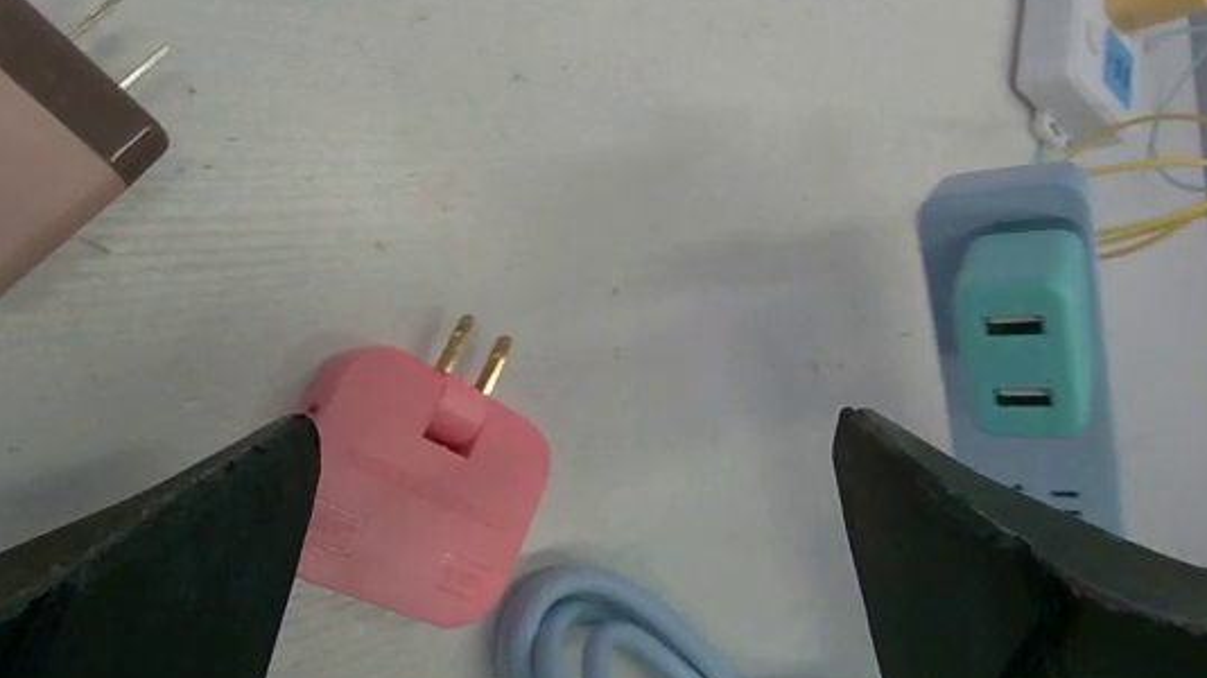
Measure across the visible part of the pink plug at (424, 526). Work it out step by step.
Actual span ≈ 6.1 cm
Edges: (424, 362), (424, 620)
Apparent span = 620 - 362 = 258 px
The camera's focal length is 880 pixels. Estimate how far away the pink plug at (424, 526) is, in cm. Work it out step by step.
Distance = focal length · actual span / apparent span = 880 · 6.1 / 258 = 20.8 cm
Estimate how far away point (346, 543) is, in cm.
19.8
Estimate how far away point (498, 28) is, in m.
0.250
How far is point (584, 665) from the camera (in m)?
0.243
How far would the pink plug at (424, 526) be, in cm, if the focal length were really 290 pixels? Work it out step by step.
Distance = focal length · actual span / apparent span = 290 · 6.1 / 258 = 6.9 cm
